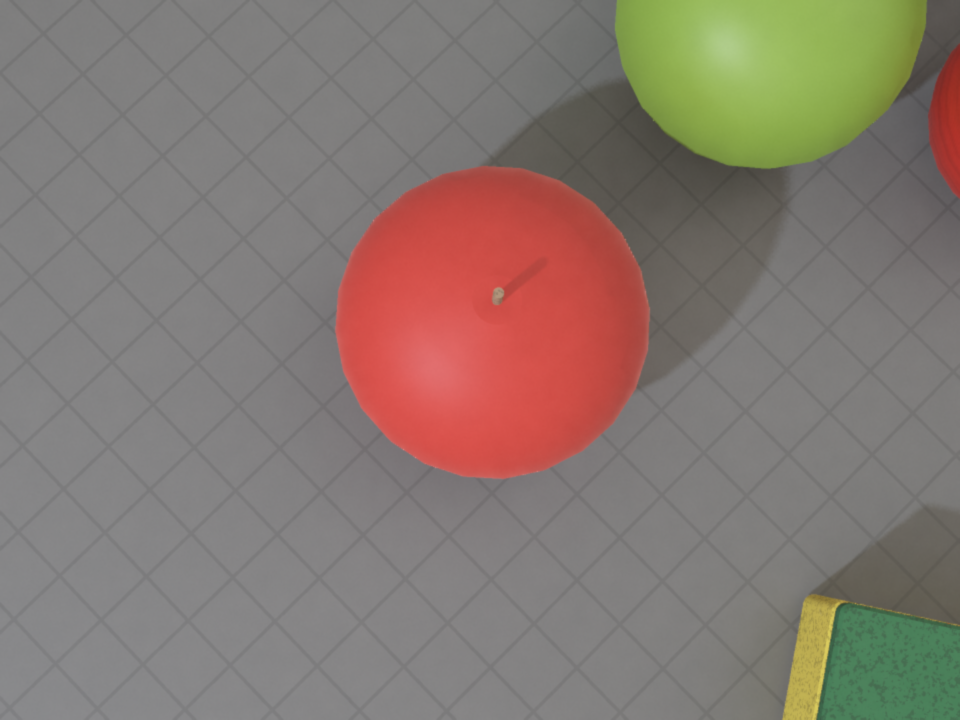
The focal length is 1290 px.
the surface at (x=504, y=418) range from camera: 31.0 centimeters
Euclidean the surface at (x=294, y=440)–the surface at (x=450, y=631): 7.2 centimeters
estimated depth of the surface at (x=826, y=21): 31.7 centimeters
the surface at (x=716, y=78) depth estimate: 32.6 centimeters
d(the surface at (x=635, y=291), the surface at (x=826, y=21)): 8.1 centimeters
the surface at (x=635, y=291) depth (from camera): 32.5 centimeters
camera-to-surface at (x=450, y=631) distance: 37.1 centimeters
